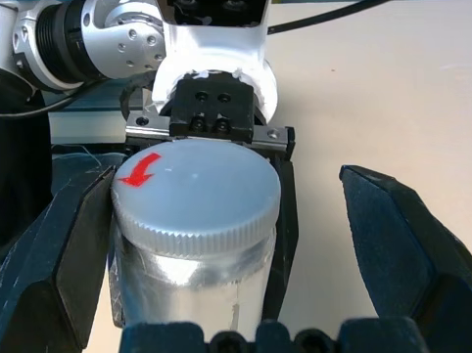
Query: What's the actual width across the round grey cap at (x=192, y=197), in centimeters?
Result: 4.8 centimetres.
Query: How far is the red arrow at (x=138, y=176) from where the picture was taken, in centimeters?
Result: 11.8 centimetres.
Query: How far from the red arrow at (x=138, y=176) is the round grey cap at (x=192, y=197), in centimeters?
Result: 2.0 centimetres.
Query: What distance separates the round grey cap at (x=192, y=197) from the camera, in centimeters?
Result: 10.9 centimetres.
